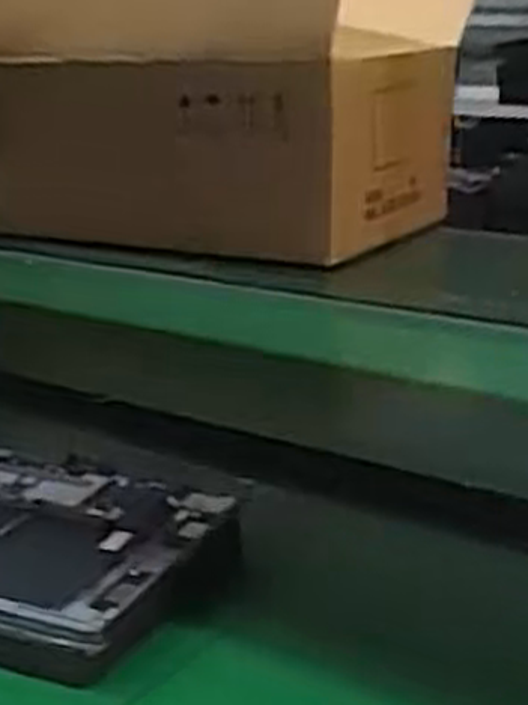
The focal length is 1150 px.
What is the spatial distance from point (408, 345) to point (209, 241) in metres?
0.52

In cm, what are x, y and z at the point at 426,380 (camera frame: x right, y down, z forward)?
(12.9, 2.3, 92.2)

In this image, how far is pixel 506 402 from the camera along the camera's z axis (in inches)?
33.69

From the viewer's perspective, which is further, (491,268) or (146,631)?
(491,268)

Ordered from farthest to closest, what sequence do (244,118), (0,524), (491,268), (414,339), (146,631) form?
(491,268)
(244,118)
(414,339)
(0,524)
(146,631)

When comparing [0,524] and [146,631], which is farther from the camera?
[0,524]

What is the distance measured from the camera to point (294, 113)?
120.9 centimetres

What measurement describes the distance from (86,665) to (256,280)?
0.74m

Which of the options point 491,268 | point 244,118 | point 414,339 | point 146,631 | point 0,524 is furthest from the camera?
point 491,268

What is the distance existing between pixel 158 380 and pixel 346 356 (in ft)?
0.65

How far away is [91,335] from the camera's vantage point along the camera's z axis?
115.9 centimetres

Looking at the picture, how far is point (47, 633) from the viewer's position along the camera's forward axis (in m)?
0.54

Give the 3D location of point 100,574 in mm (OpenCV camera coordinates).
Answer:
(-86, 115, 588)

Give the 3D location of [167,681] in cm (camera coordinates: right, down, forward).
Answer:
(-4.6, 15.6, 53.1)

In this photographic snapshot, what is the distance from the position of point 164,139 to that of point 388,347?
1.711 ft

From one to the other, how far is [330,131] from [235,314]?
0.22 metres

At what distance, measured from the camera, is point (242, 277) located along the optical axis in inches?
48.90

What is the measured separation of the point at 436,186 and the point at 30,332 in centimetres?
53.5

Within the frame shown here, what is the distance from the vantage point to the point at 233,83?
4.059ft

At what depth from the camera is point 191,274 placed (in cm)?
127.3

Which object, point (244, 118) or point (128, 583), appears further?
point (244, 118)

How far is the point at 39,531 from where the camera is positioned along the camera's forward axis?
643 millimetres

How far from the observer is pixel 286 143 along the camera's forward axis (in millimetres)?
1257
